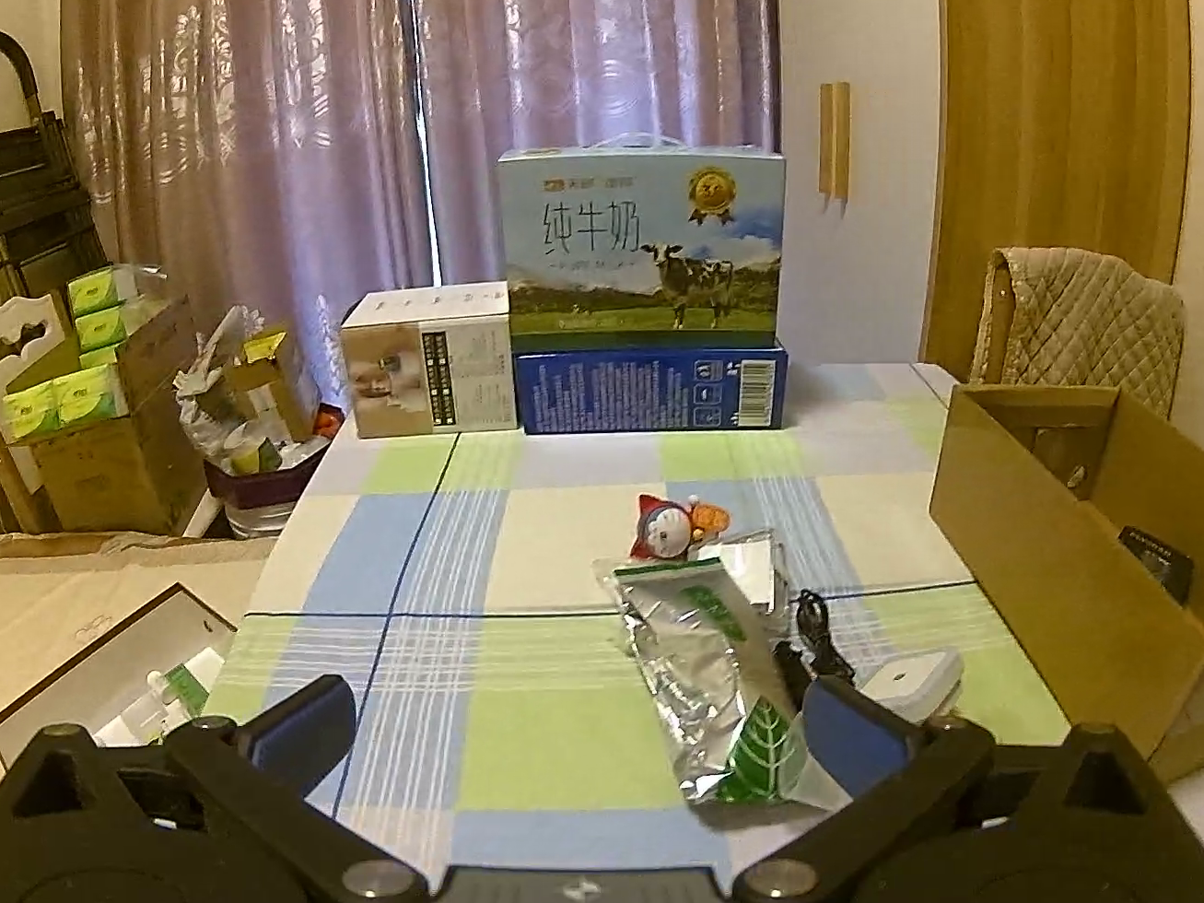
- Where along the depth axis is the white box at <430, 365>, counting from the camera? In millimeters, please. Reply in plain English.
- From the lens, the white box at <430, 365> is about 701 millimeters away.
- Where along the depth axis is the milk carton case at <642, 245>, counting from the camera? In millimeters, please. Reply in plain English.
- From the lens, the milk carton case at <642, 245> is about 628 millimeters away.
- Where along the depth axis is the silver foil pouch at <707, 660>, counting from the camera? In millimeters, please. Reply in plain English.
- From the lens, the silver foil pouch at <707, 660> is about 393 millimeters away.
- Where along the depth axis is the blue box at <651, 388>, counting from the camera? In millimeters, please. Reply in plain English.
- From the lens, the blue box at <651, 388> is about 706 millimeters away.
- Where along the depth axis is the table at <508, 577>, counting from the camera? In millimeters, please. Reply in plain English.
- From the lens, the table at <508, 577> is about 541 millimeters away.
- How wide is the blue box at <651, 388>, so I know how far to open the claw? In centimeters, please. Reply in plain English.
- The blue box at <651, 388> is approximately 9.2 centimeters in width.
